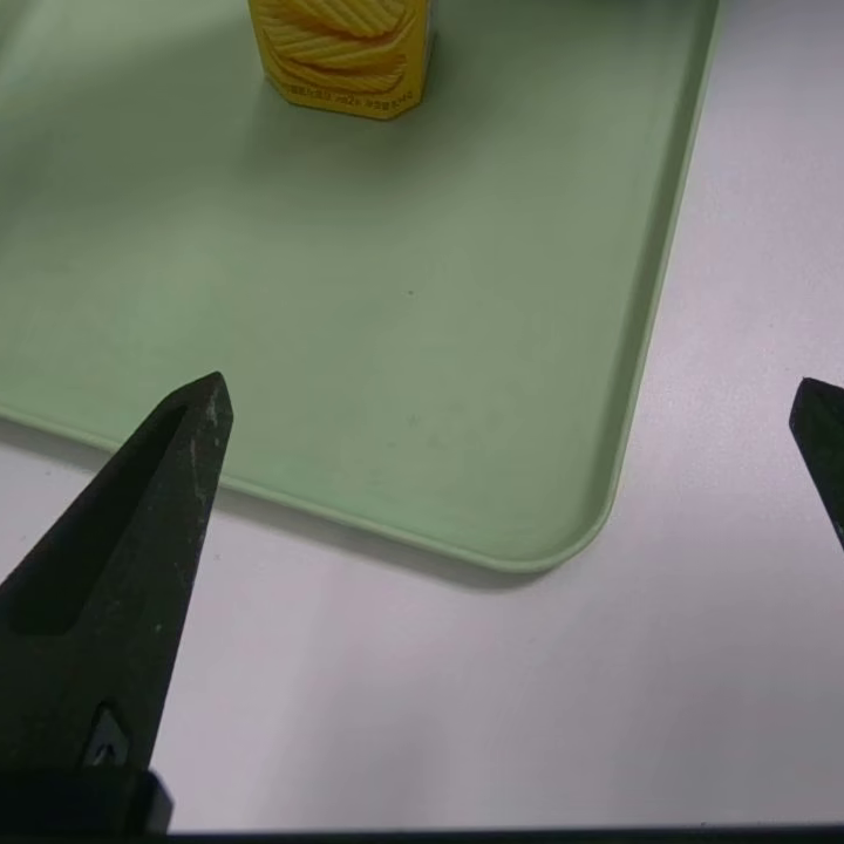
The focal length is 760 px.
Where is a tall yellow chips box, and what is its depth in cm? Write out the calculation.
Pixel: (345, 48)
Edges: (261, 59), (428, 59)
Apparent size = 428 − 261 = 167 px
Real size ≈ 6.1 cm
Depth = focal length × real size / apparent size = 760 × 6.1 / 167 = 27.8 cm
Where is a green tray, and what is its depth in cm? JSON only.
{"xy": [136, 230], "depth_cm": 27.2}
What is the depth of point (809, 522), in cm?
26.7
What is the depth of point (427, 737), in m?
0.235
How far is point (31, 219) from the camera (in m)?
0.269
